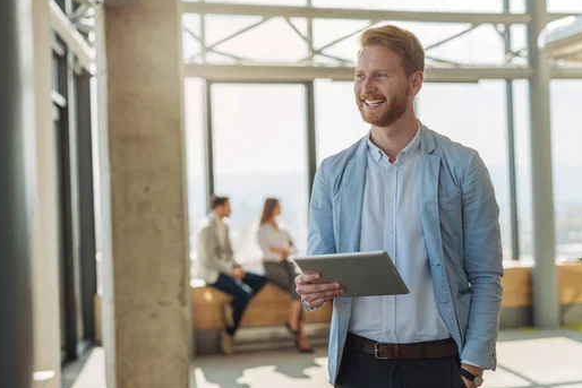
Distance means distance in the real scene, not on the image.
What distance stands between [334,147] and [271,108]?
0.92 m

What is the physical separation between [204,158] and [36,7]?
14.1 ft

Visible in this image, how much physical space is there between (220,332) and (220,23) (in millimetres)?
3566

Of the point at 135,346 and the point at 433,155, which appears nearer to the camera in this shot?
the point at 433,155

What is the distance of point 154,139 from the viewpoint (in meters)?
4.63

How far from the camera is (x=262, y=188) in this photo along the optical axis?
870 centimetres

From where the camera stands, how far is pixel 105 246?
15.2 ft

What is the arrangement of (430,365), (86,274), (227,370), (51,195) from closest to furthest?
(430,365), (51,195), (227,370), (86,274)

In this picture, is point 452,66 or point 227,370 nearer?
point 227,370

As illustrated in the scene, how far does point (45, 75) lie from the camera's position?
4426 millimetres

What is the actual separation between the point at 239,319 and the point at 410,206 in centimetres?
611

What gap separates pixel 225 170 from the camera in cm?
863

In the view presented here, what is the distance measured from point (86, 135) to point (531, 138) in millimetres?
5318

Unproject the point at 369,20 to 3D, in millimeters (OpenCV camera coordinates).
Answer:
(902, -1988, 8350)

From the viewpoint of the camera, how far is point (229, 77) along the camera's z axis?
840cm

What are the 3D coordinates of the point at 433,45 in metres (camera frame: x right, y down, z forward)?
(1.66, -1.73, 8.52)

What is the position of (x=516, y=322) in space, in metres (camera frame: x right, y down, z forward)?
(2.77, 1.58, 8.97)

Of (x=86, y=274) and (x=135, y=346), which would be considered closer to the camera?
(x=135, y=346)

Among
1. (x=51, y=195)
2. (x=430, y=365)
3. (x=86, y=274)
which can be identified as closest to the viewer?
(x=430, y=365)

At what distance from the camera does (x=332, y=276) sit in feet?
6.08

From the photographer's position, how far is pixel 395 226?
196 cm

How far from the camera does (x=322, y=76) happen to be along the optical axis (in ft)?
27.6

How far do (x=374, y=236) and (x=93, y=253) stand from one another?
6943 mm
